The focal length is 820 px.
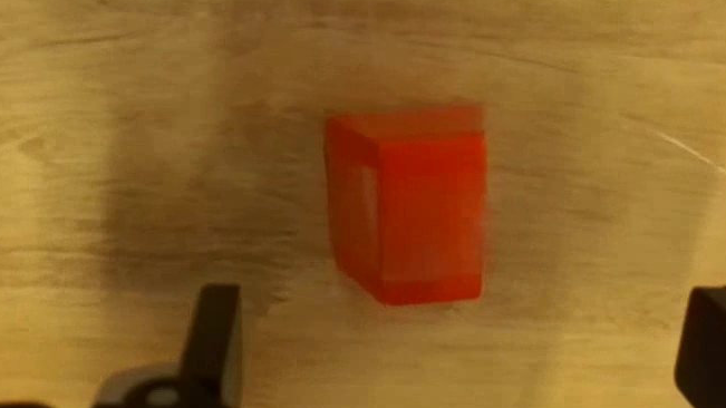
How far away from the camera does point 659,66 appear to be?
21.5 cm

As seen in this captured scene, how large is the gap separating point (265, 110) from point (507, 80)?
61 millimetres

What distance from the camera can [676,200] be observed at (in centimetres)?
22.5

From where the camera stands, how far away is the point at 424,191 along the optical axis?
18.2 centimetres

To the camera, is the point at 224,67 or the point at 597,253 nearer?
the point at 224,67

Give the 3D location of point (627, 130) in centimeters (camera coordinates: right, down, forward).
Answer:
(6.8, -1.9, 21.8)

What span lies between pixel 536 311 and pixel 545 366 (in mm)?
18

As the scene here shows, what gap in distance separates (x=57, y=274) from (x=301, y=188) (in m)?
0.067

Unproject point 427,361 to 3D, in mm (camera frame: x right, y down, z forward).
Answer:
(18, 44, 228)

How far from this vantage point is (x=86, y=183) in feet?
0.663

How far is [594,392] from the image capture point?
0.780 ft

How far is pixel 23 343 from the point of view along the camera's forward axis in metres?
0.210

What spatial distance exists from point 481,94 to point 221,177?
0.226 feet

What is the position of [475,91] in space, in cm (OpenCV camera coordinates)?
(2.8, -2.8, 21.0)

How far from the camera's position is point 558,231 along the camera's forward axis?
223 millimetres

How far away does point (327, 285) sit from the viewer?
21.8 cm

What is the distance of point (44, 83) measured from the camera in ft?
0.642

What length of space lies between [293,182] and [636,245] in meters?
0.095

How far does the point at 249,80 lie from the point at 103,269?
62mm

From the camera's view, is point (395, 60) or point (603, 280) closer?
point (395, 60)
